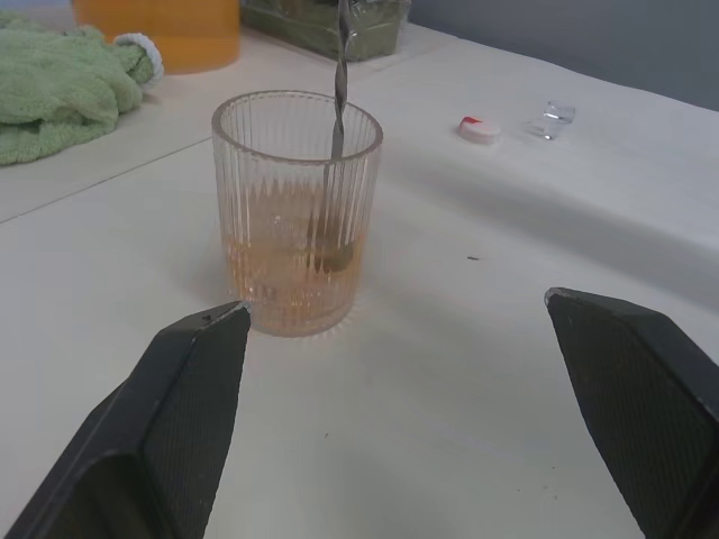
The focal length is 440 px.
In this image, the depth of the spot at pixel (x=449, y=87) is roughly 50.7 centimeters.
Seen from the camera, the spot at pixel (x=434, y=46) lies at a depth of 63.0 centimeters.
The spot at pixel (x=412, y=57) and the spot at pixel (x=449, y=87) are 10.3 centimeters apart.
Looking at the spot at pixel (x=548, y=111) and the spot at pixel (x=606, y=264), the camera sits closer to the spot at pixel (x=606, y=264).
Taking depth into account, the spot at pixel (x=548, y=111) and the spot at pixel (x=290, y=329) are 35.4 centimeters apart.
